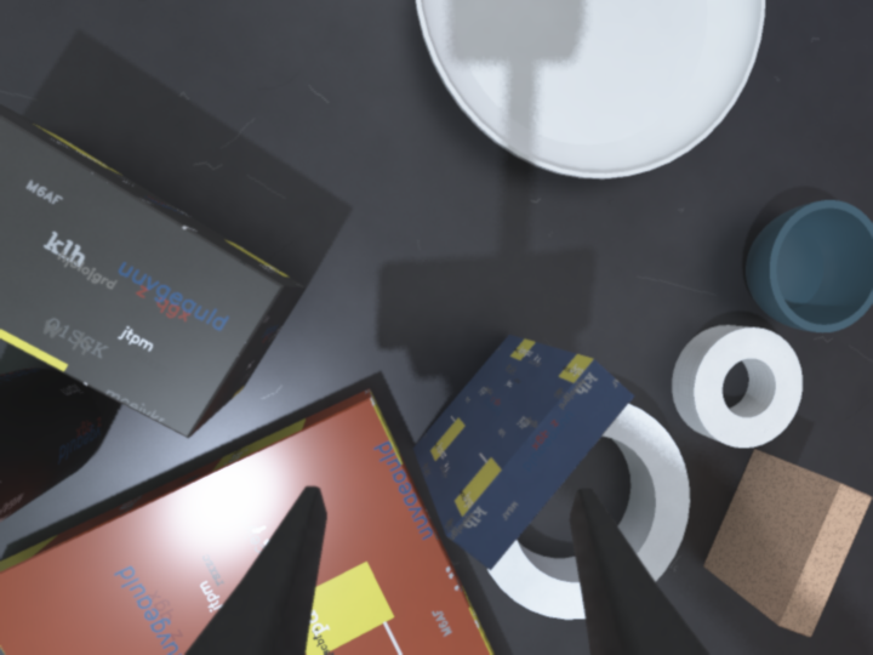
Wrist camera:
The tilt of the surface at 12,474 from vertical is 0°.
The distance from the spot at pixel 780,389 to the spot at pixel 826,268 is 3.1 in.
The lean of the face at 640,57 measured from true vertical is 90°.
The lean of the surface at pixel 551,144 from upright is 69°.
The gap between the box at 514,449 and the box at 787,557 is 5.6 in.
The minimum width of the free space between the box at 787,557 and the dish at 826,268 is 2.8 in.
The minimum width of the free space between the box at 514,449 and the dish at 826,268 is 4.7 in.
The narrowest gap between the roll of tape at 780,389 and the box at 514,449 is 3.2 in.
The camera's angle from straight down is 10°.
